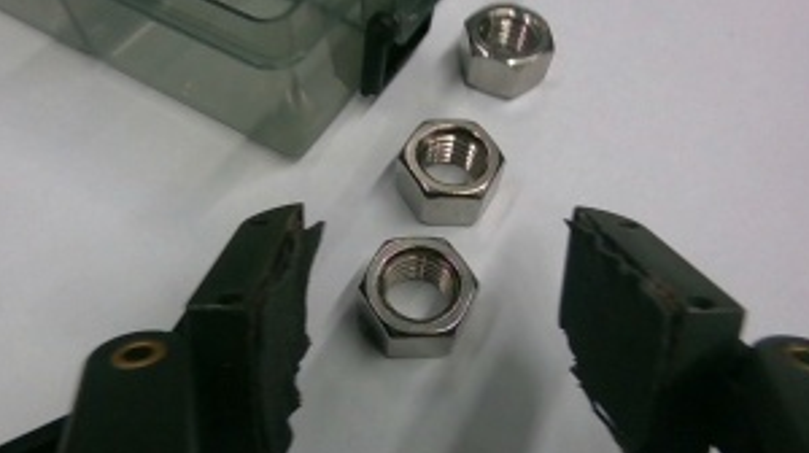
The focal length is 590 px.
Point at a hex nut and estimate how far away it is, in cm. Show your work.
Pixel: (508, 36)
Opposite edges: (508, 4), (508, 98)
Size in the image = 98 − 4 = 94 px
True size ≈ 2.4 cm
Depth = focal length × true size ÷ size in the image = 590 × 2.4 ÷ 94 = 15.1 cm
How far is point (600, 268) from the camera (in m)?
0.08
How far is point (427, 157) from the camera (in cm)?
13.1
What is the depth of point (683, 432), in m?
0.07
